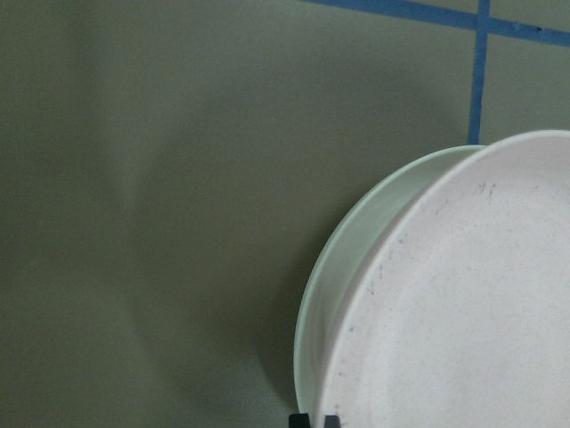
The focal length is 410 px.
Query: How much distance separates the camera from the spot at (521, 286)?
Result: 0.210 metres.
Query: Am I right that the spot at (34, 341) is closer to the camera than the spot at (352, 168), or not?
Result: Yes.
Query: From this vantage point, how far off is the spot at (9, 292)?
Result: 0.192 metres.
